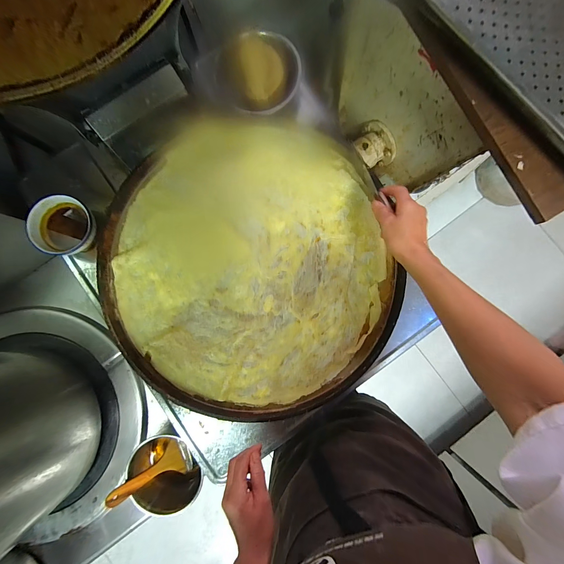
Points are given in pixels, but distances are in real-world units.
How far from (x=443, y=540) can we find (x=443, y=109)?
2.103 feet

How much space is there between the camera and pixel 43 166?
602mm

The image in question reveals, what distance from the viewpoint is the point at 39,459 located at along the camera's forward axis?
50.1cm

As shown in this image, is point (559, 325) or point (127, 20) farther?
point (559, 325)

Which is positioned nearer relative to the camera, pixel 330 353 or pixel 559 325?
pixel 330 353

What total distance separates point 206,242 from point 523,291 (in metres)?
1.57

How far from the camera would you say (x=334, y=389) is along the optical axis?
47.1 cm

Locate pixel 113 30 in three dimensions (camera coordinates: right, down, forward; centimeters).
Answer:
(-23.7, -35.5, 37.8)

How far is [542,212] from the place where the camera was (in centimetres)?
39.2

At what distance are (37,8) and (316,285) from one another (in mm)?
499

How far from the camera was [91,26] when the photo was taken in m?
0.36

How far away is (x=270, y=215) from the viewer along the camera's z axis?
0.50 m

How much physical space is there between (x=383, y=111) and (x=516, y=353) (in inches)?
24.60

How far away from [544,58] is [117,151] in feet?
2.36

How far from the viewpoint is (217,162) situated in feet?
1.68

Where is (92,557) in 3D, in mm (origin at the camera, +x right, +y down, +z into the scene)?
(-461, 668, 651)

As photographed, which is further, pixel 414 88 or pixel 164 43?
pixel 414 88

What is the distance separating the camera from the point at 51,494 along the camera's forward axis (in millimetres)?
523

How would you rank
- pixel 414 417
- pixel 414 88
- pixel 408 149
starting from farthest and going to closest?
pixel 414 417 → pixel 408 149 → pixel 414 88

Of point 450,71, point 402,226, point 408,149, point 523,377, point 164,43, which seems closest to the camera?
point 523,377

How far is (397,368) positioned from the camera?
121.4 centimetres

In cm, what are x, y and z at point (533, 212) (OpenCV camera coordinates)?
(37.5, -10.4, 39.9)

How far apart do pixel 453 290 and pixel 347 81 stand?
63.9 centimetres
